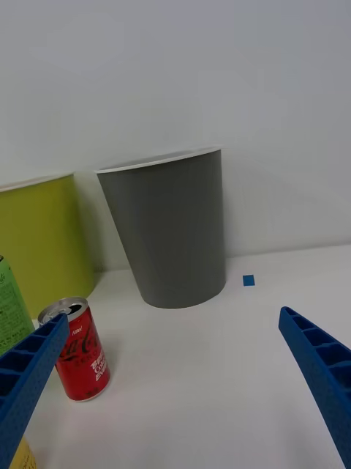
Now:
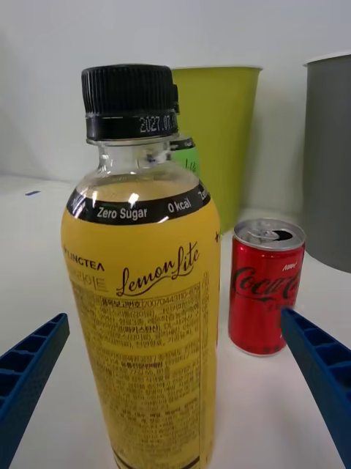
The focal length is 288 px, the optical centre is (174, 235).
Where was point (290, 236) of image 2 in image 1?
[80, 307]
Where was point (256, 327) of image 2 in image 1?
[74, 380]
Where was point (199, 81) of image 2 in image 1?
[15, 197]
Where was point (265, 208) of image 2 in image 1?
[120, 268]
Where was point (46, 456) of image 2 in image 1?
out of view
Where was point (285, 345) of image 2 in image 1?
[108, 384]
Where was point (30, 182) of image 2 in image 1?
out of view
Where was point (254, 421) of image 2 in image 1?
[73, 454]
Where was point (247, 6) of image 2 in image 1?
[56, 126]
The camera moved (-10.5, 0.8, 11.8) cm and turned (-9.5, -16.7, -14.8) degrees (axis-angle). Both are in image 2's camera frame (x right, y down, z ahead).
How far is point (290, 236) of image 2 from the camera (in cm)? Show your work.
Same point in image 1: (80, 307)
Lens distortion: small
With the camera's turn undone = (80, 307) rotated by (9.5, 16.7, 14.8) degrees = (159, 242)
Parallax in x = 159 - 290 = -131 px
Pixels from centre = 159 - 174 = -15 px
Depth = (focal length * move right - pixels from centre * move ahead) / parallax = (288 * (-10.5) - (-15) * 11.8) / (-131) = (-3024 - (-177)) / (-131) = -2847 / (-131) = 21.7 cm
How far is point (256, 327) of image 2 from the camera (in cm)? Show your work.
Same point in image 1: (74, 380)
Lens distortion: small
With the camera's turn undone = (74, 380) rotated by (9.5, 16.7, 14.8) degrees = (141, 301)
Parallax in x = 141 - 256 = -115 px
Pixels from centre = 141 - 174 = -33 px
Depth = (focal length * move right - pixels from centre * move ahead) / parallax = (288 * (-10.5) - (-33) * 11.8) / (-115) = (-3024 - (-389.4)) / (-115) = -2634.6 / (-115) = 22.9 cm
